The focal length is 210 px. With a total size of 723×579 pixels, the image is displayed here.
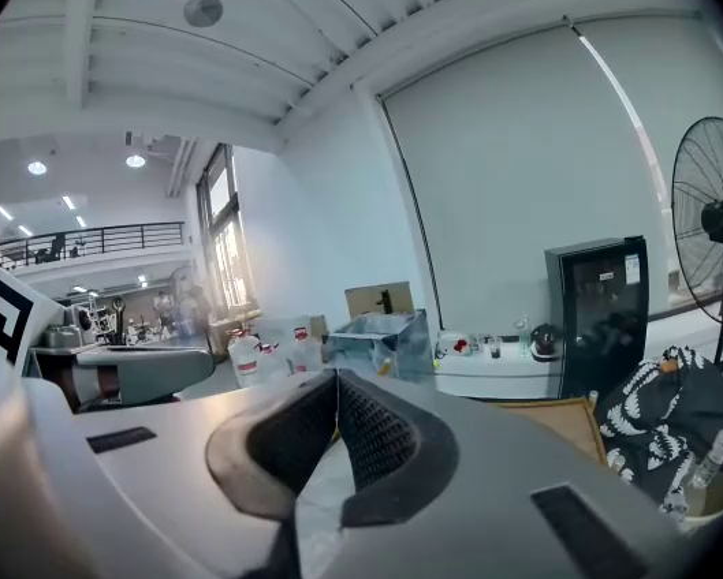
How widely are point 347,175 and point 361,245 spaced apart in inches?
24.05

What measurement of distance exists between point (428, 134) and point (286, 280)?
2.053 m

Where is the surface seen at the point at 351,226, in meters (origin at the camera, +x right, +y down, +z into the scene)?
(-0.074, -0.526, 1.648)

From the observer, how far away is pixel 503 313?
133.3 centimetres

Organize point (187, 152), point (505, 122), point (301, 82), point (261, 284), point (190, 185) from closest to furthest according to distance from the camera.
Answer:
1. point (505, 122)
2. point (301, 82)
3. point (261, 284)
4. point (187, 152)
5. point (190, 185)

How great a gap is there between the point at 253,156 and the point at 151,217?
4693 mm

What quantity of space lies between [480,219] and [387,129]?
40.26 inches

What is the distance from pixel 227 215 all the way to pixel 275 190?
234.1 centimetres

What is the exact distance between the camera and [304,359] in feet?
5.609

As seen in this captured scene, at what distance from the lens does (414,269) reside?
141.9 centimetres

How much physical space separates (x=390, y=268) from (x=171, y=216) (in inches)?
262.96

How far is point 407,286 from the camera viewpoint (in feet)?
4.807

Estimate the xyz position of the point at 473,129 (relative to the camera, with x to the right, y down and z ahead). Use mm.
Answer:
(828, -1105, 1130)

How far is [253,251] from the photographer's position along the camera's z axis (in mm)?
2664

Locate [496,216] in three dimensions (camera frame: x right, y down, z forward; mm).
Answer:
(923, -471, 1223)

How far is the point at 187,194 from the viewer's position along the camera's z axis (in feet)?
14.086

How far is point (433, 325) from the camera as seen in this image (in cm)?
152.1

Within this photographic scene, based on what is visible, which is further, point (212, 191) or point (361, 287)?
point (212, 191)

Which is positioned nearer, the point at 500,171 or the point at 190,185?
the point at 500,171

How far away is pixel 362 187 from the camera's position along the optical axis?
4.975 feet

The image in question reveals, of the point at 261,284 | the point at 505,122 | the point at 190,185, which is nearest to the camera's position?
the point at 505,122

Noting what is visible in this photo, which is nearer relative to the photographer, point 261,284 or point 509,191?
point 509,191

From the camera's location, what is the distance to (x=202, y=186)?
4275mm
